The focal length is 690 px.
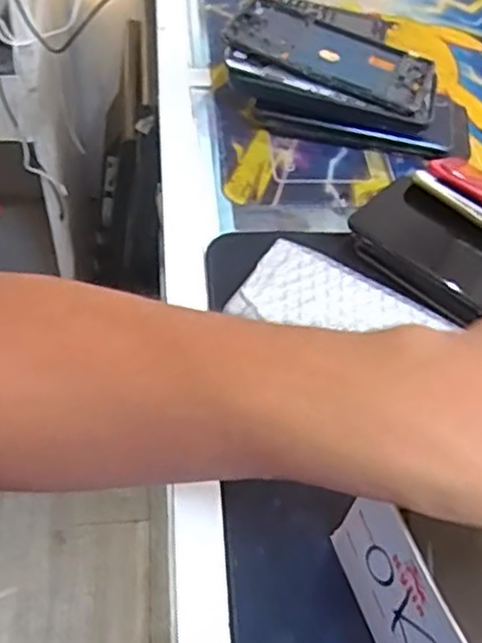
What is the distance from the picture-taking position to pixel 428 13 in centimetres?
68.2

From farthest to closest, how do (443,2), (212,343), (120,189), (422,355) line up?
(120,189)
(443,2)
(212,343)
(422,355)

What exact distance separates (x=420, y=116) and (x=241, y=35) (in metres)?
0.150

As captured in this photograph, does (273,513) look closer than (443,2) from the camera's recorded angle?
Yes

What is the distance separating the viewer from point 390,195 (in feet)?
1.567

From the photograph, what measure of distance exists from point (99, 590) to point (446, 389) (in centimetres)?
127.7

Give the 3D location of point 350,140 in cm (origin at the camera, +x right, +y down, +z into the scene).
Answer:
(8.5, -14.0, 52.9)

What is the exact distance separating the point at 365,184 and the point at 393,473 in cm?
35.0

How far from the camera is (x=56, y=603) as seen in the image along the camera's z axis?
1309 mm

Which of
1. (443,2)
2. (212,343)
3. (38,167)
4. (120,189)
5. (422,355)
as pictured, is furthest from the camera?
(120,189)

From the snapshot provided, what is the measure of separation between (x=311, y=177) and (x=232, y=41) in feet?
0.390

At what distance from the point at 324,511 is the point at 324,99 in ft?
1.000

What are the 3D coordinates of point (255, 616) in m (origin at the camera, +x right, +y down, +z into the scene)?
(0.007, 0.142, 0.328)

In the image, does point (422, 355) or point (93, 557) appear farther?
point (93, 557)

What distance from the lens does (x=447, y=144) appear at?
20.66 inches

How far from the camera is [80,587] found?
1.325 metres

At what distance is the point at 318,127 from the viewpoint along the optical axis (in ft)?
1.738

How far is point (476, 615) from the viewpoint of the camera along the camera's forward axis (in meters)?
0.280

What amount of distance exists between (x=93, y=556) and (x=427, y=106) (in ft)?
3.679

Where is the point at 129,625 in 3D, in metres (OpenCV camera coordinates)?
(-0.210, 0.572, 1.292)

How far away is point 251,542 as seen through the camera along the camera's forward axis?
0.348 m

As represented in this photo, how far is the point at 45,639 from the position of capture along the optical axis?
1.282 m

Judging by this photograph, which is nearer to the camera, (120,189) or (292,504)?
(292,504)
